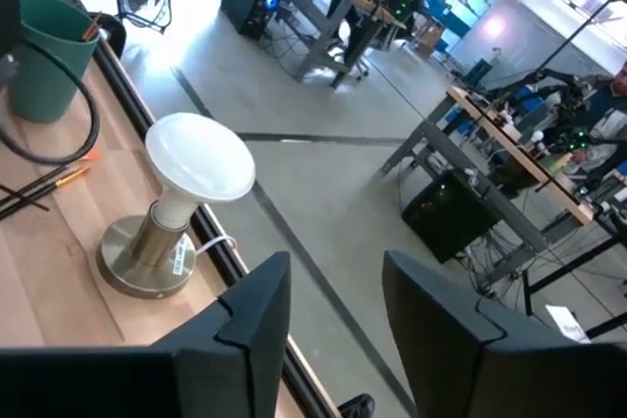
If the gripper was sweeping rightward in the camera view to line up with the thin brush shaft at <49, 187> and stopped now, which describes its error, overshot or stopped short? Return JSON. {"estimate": "overshot"}
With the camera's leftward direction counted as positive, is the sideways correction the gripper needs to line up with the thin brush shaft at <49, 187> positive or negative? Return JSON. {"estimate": "positive"}
